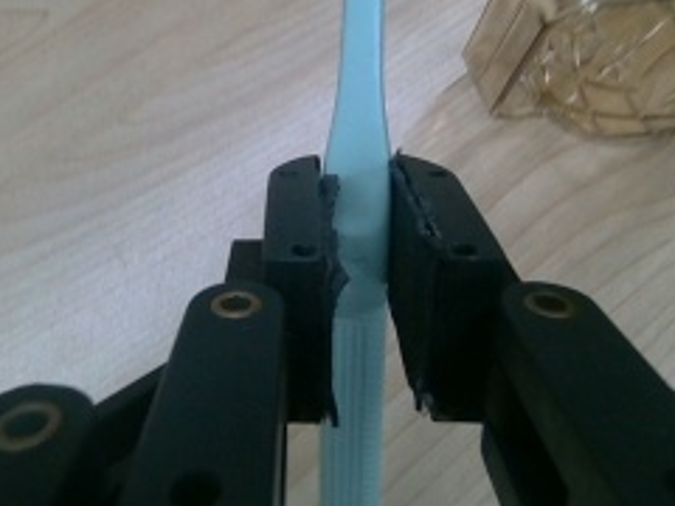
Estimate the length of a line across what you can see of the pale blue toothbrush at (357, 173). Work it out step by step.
Real size ~ 1.1 cm
Edge pixels: (324, 173), (389, 174)
Size in pixels = sqrt((389 - 324)**2 + (174 - 173)**2) = 65 px
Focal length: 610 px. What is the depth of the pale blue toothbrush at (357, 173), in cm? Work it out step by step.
Distance = focal length * real size / size in pixels = 610 * 1.1 / 65 = 10.3 cm
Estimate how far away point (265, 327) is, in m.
0.067
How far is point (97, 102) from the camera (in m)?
0.206
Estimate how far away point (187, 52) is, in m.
0.213
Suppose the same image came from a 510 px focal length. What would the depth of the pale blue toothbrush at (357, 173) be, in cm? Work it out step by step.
Distance = focal length * real size / size in pixels = 510 * 1.1 / 65 = 8.6 cm
